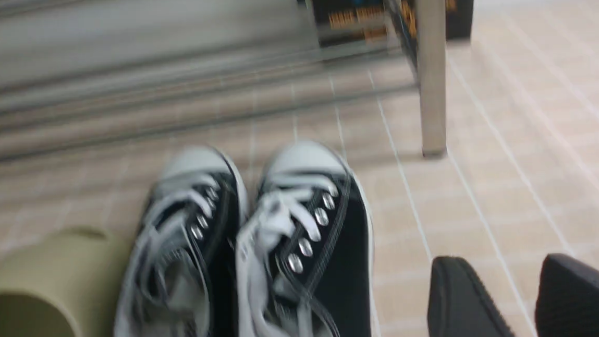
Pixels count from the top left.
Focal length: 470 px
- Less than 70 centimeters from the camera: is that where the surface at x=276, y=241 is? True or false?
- true
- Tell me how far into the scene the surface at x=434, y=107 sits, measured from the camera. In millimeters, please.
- Maybe 426 millimeters.
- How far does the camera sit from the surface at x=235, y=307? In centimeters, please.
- Looks like 29.9 centimeters.
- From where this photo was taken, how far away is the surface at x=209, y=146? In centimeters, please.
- Depth: 54.9 centimeters.
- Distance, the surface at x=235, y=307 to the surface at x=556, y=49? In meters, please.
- approx 0.485 meters
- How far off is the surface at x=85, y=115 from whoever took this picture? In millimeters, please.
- It's about 665 millimeters away.
